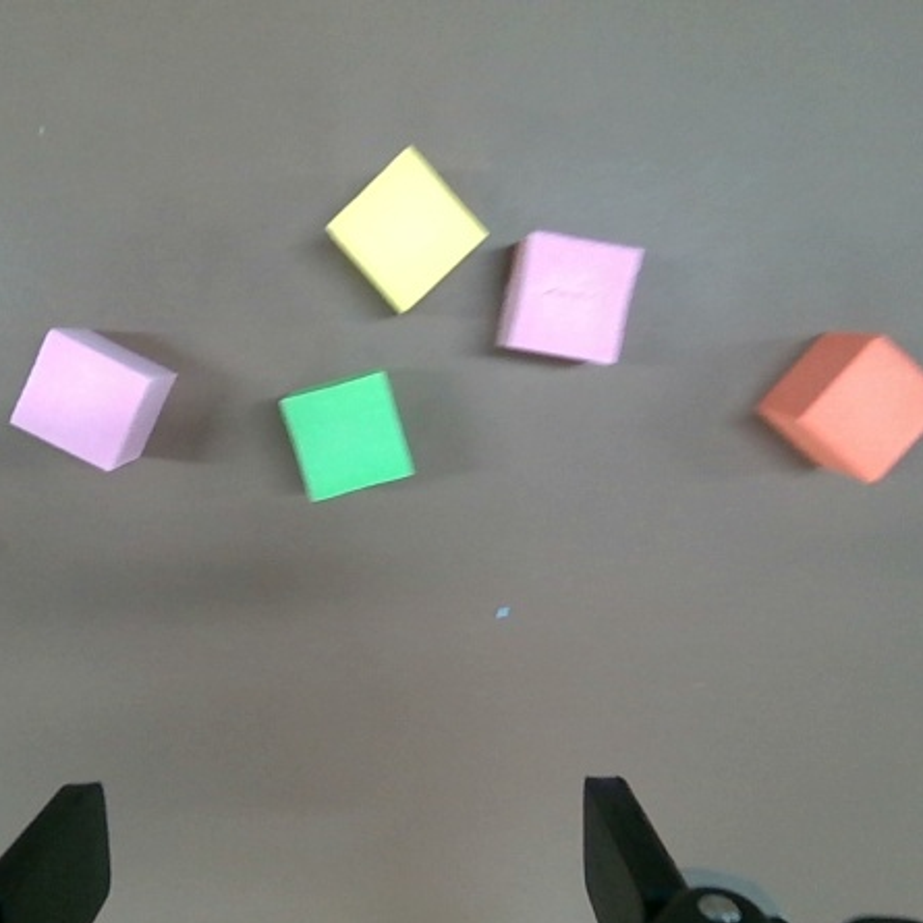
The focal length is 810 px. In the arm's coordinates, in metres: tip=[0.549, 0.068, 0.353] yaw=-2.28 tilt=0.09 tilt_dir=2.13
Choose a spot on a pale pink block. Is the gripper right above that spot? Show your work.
Pale pink block: at (571, 285)
Spot straight below the gripper: (391, 481)
Offset right in the image ≈ 0.100 m
Offset up in the image ≈ 0.117 m
Image right, in the arm's axes = (cos(yaw), sin(yaw)) = (cos(-2.28), sin(-2.28)) = (-0.651, -0.759)
Image up, in the arm's axes = (-sin(yaw), cos(yaw)) = (0.759, -0.651)
Move = offset right × image right + offset up × image up = 0.100 × (-0.651, -0.759) + 0.117 × (0.759, -0.651) = (0.024, -0.152) m
Target = tip + move = (0.549, 0.068) + (0.024, -0.152) = (0.573, -0.084) m
Length of the move = √(0.024² + (-0.152)²) = 0.154 m
Lined up (within 0.02 m)? 0.154 ≥ 0.02, so no
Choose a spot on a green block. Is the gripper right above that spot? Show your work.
Green block: at (345, 426)
Spot straight below the gripper: (391, 481)
Offset right in the image ≈ -0.024 m
Offset up in the image ≈ 0.043 m
Image right, in the arm's axes = (cos(yaw), sin(yaw)) = (cos(-2.28), sin(-2.28)) = (-0.651, -0.759)
Image up, in the arm's axes = (-sin(yaw), cos(yaw)) = (0.759, -0.651)
Move = offset right × image right + offset up × image up = -0.024 × (-0.651, -0.759) + 0.043 × (0.759, -0.651) = (0.048, -0.010) m
Target = tip + move = (0.549, 0.068) + (0.048, -0.010) = (0.597, 0.058) m
Length of the move = √(0.048² + (-0.010)²) = 0.049 m
Lined up (within 0.02 m)? 0.049 ≥ 0.02, so no
